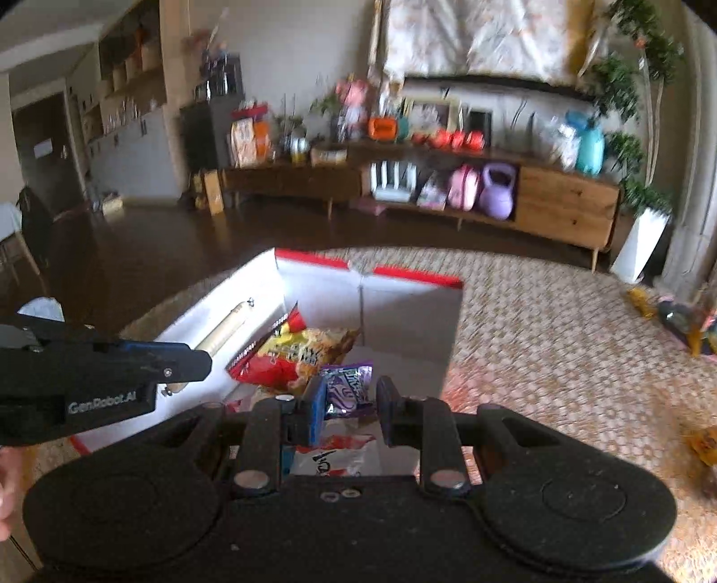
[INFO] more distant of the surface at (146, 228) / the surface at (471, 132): surface at (146, 228)
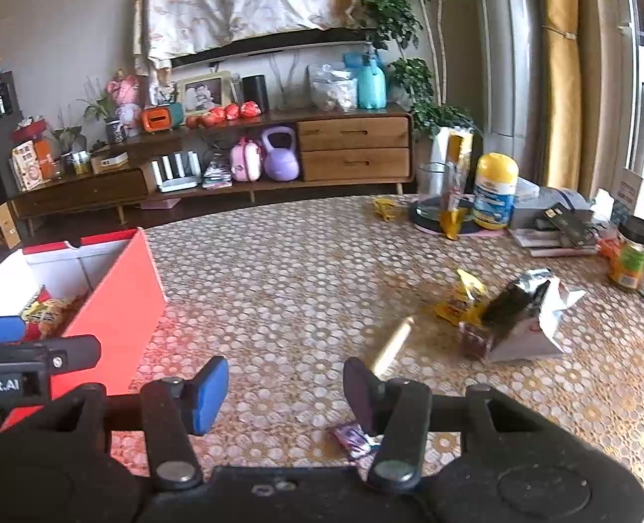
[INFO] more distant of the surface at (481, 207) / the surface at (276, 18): surface at (276, 18)
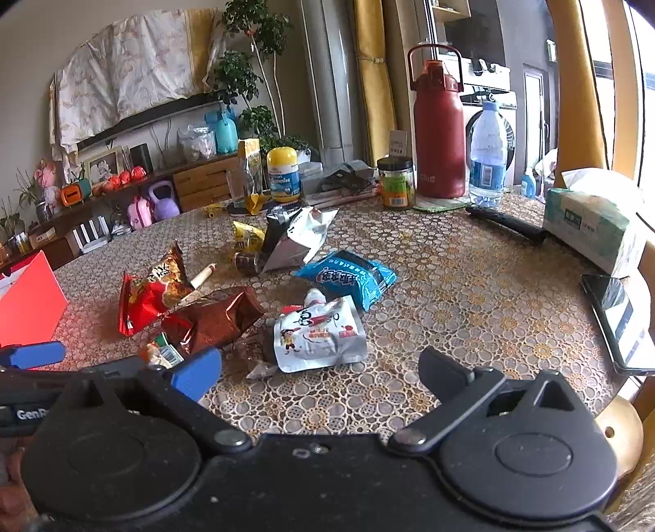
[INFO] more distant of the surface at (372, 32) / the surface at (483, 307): surface at (372, 32)
